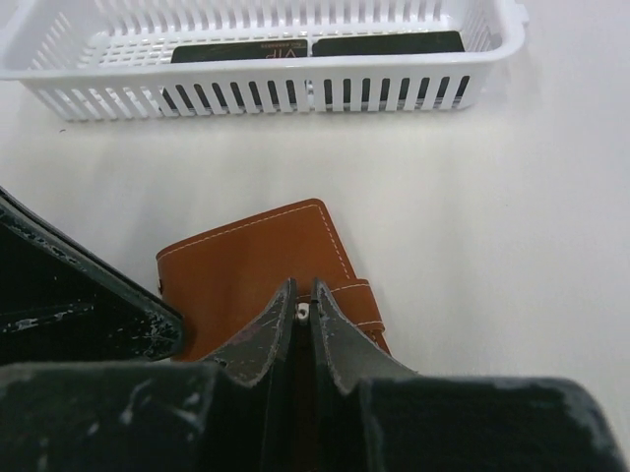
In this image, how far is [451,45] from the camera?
21.6 cm

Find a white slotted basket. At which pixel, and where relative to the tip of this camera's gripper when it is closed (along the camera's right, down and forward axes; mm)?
[256, 93], offset (-28, -99, 58)

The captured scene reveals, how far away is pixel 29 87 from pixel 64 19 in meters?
0.080

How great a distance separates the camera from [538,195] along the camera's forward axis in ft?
0.580

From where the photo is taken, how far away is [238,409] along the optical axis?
0.035 meters

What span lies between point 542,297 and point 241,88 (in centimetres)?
17.1

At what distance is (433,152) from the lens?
0.193 meters

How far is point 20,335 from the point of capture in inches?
4.19

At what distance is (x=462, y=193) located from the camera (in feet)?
0.592

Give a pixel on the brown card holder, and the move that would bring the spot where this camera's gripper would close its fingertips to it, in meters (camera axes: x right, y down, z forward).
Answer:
(246, 264), offset (-0.025, -0.010, 0.012)

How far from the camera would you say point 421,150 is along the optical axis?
0.194m

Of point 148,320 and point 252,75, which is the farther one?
point 252,75

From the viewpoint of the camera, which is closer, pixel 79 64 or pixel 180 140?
pixel 180 140

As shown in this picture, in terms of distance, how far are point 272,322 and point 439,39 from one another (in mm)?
198

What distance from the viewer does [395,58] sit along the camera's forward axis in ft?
0.582

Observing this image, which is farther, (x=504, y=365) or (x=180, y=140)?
(x=180, y=140)

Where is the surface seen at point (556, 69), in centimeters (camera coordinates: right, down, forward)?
(13.5, -9.5, 21.3)

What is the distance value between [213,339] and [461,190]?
12.9 cm

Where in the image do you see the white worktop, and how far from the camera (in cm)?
(472, 246), 16.7 cm

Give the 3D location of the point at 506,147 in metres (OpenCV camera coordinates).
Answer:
(0.095, -0.046, 0.191)
